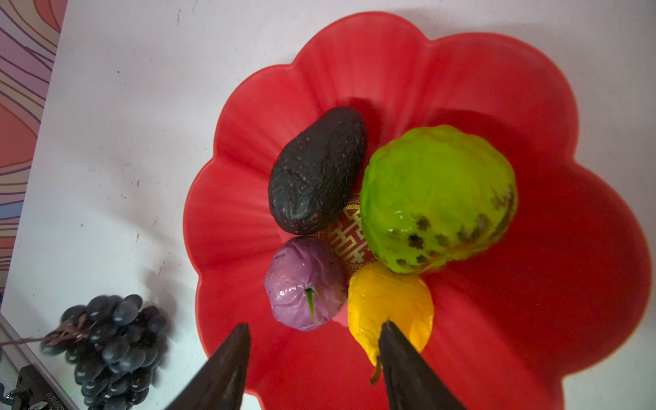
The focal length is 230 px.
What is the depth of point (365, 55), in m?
0.151
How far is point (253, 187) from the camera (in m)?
0.200
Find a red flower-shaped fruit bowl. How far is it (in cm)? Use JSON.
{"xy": [532, 89], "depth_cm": 11.2}
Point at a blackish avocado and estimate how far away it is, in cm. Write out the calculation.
Location: (316, 178)
Opposite edges: (289, 232), (343, 106)
Size in pixels = √((343 - 289)² + (232 - 106)²) = 137 px
Physical size ≈ 8.7 cm
Depth = focal length · physical size / size in pixels = 230 · 8.7 / 137 = 14.6 cm
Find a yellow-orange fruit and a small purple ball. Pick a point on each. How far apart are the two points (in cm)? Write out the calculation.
Yellow-orange fruit: pixel (386, 302), depth ≈ 12.7 cm
Small purple ball: pixel (304, 283), depth ≈ 13.9 cm
Offset across the image ≈ 4.6 cm
Depth offset = 13.9 - 12.7 = 1.2 cm
Straight-line distance = √(offset across the image² + depth offset²) = √(4.6² + 1.2²) = 4.8 cm
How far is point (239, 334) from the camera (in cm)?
8.4
